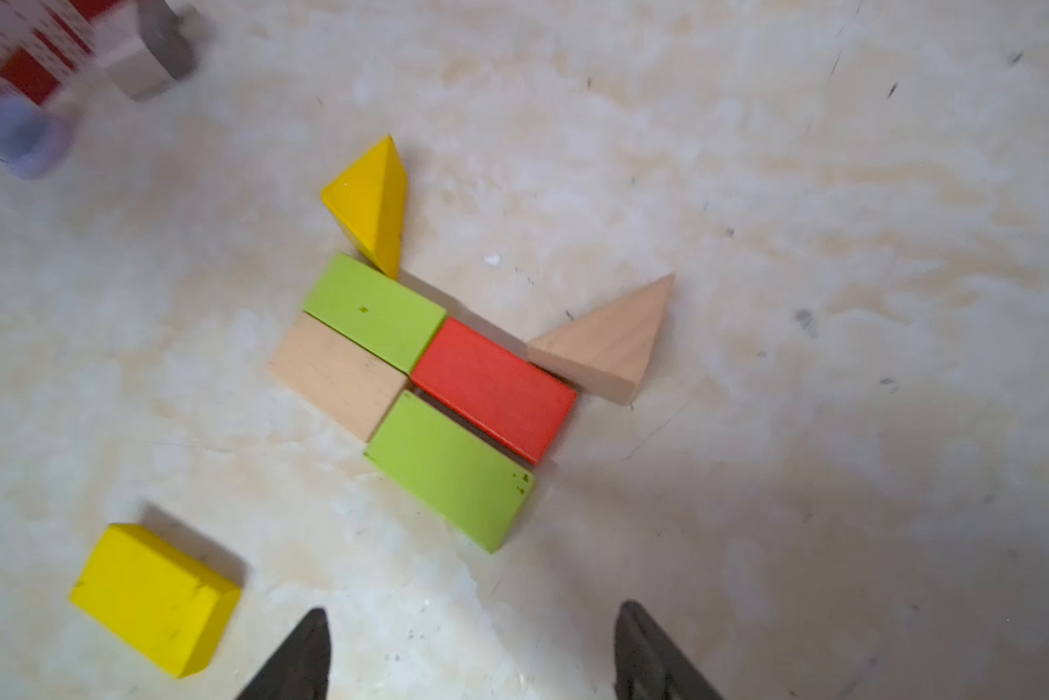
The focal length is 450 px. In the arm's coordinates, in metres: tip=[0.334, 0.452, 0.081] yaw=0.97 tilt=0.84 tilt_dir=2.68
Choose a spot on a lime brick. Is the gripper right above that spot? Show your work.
Lime brick: pixel (373, 310)
Spot straight below the gripper: (496, 610)
Error right in the image ≈ -0.048 m
Error up in the image ≈ 0.108 m
Image right, in the arm's axes = (cos(yaw), sin(yaw)) = (cos(0.97), sin(0.97)) = (0.565, 0.825)
Image up, in the arm's axes = (-sin(yaw), cos(yaw)) = (-0.825, 0.565)
Move = error right × image right + error up × image up = -0.048 × (0.565, 0.825) + 0.108 × (-0.825, 0.565) = (-0.116, 0.021) m
Target = tip + move = (0.334, 0.452) + (-0.116, 0.021) = (0.218, 0.473) m
Length of the move = √((-0.116)² + 0.021²) = 0.118 m
Lined up (within 0.02 m)? 0.118 ≥ 0.02, so no
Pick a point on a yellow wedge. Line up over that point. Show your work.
Yellow wedge: pixel (370, 202)
Spot straight below the gripper: (496, 610)
Error right in the image ≈ -0.047 m
Error up in the image ≈ 0.147 m
Image right, in the arm's axes = (cos(yaw), sin(yaw)) = (cos(0.97), sin(0.97)) = (0.565, 0.825)
Image up, in the arm's axes = (-sin(yaw), cos(yaw)) = (-0.825, 0.565)
Move = error right × image right + error up × image up = -0.047 × (0.565, 0.825) + 0.147 × (-0.825, 0.565) = (-0.148, 0.044) m
Target = tip + move = (0.334, 0.452) + (-0.148, 0.044) = (0.186, 0.496) m
Length of the move = √((-0.148)² + 0.044²) = 0.154 m
Lined up before the move (within 0.02 m)? 0.154 ≥ 0.02, so no
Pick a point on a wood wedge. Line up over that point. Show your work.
Wood wedge: pixel (603, 348)
Spot straight below the gripper: (496, 610)
Error right in the image ≈ 0.041 m
Error up in the image ≈ 0.079 m
Image right, in the arm's axes = (cos(yaw), sin(yaw)) = (cos(0.97), sin(0.97)) = (0.565, 0.825)
Image up, in the arm's axes = (-sin(yaw), cos(yaw)) = (-0.825, 0.565)
Move = error right × image right + error up × image up = 0.041 × (0.565, 0.825) + 0.079 × (-0.825, 0.565) = (-0.042, 0.078) m
Target = tip + move = (0.334, 0.452) + (-0.042, 0.078) = (0.292, 0.530) m
Length of the move = √((-0.042)² + 0.078²) = 0.089 m
Lined up before the move (within 0.02 m)? 0.089 ≥ 0.02, so no
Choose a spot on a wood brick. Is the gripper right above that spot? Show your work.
Wood brick: pixel (334, 372)
Spot straight below the gripper: (496, 610)
Error right in the image ≈ -0.064 m
Error up in the image ≈ 0.082 m
Image right, in the arm's axes = (cos(yaw), sin(yaw)) = (cos(0.97), sin(0.97)) = (0.565, 0.825)
Image up, in the arm's axes = (-sin(yaw), cos(yaw)) = (-0.825, 0.565)
Move = error right × image right + error up × image up = -0.064 × (0.565, 0.825) + 0.082 × (-0.825, 0.565) = (-0.104, -0.006) m
Target = tip + move = (0.334, 0.452) + (-0.104, -0.006) = (0.230, 0.446) m
Length of the move = √((-0.104)² + (-0.006)²) = 0.104 m
Lined up (within 0.02 m)? 0.104 ≥ 0.02, so no
